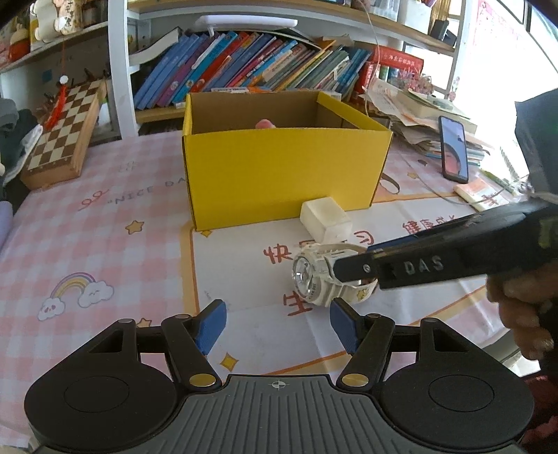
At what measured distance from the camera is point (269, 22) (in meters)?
0.404

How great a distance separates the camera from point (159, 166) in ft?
1.318

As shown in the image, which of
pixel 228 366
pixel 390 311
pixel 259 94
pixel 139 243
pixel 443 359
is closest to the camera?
pixel 443 359

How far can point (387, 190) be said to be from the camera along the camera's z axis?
400 millimetres

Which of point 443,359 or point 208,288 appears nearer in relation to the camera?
point 443,359

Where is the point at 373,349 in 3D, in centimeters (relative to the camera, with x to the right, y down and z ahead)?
(3.0, 3.5, 7.4)

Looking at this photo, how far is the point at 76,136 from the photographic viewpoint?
1.166ft

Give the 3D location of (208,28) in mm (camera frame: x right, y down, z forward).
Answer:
(-155, -460, 408)

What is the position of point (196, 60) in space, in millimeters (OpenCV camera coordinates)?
(-201, -434, 497)

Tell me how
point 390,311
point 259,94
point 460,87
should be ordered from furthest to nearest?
1. point 460,87
2. point 259,94
3. point 390,311

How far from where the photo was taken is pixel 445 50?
1.756 ft

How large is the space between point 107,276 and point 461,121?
2.542 feet

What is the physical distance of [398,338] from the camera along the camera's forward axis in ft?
0.282

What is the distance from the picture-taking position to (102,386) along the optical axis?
49mm

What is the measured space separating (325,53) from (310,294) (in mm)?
654

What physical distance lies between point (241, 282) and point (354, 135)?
0.196 m

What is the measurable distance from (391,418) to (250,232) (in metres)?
0.265

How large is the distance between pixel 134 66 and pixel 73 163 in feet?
0.938

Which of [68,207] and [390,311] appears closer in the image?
[390,311]

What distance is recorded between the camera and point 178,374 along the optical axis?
0.062m

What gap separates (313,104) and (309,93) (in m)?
0.024

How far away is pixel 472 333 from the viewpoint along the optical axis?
212 millimetres
